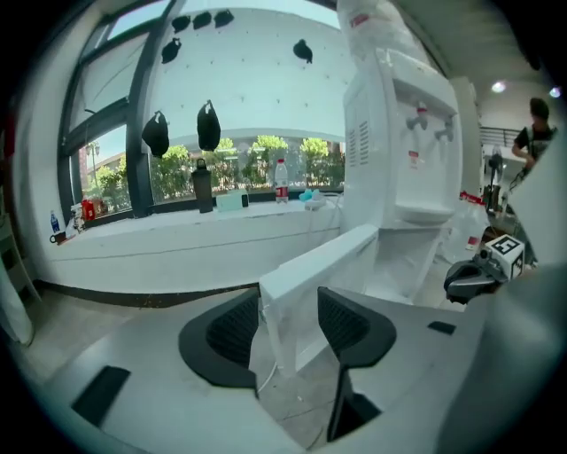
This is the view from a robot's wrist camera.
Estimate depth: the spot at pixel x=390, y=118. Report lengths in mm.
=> 190
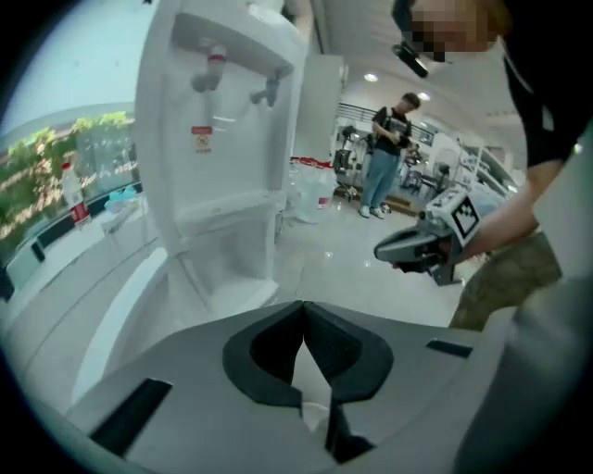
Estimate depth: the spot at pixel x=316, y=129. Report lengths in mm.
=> 1374
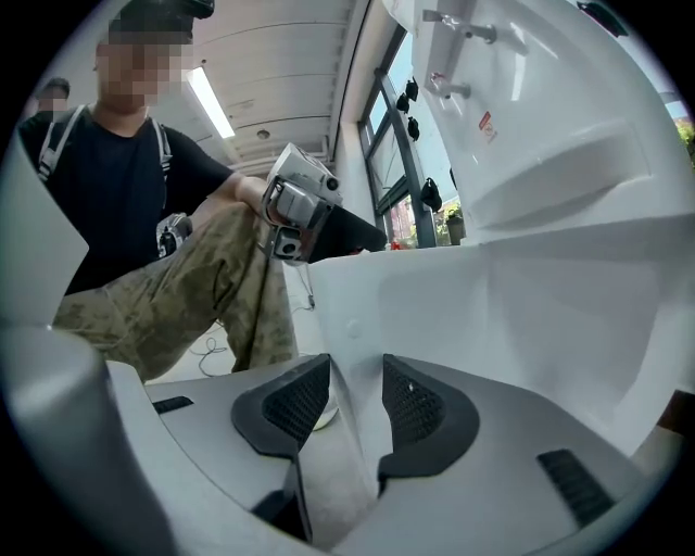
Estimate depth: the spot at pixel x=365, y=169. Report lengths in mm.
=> 2095
